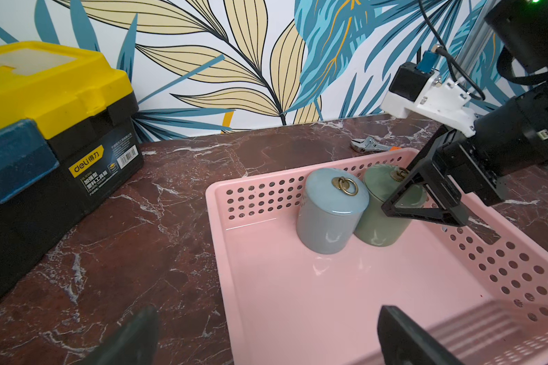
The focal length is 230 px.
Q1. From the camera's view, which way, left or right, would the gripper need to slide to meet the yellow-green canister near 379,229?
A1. right

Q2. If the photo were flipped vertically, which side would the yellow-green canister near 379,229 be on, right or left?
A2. right

